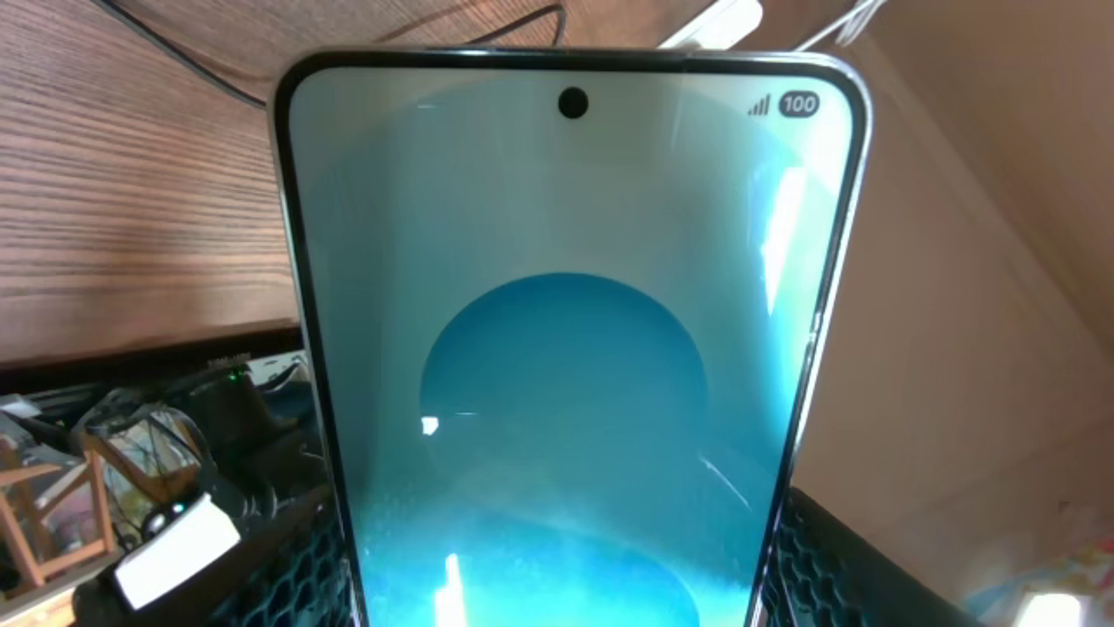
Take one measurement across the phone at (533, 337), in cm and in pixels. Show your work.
Physical span ≈ 7.1 cm
Edge pixels: (305, 337), (822, 337)
Span in pixels = 822 − 305 = 517 px
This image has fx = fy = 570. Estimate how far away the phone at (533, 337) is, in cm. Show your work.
Distance from the camera = focal length × physical span / span in pixels = 570 × 7.1 / 517 = 7.8 cm
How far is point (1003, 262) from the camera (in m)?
0.74
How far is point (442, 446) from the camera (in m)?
0.08
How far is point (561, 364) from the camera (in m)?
0.08
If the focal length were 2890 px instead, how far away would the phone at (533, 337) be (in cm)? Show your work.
Distance from the camera = focal length × physical span / span in pixels = 2890 × 7.1 / 517 = 39.7 cm
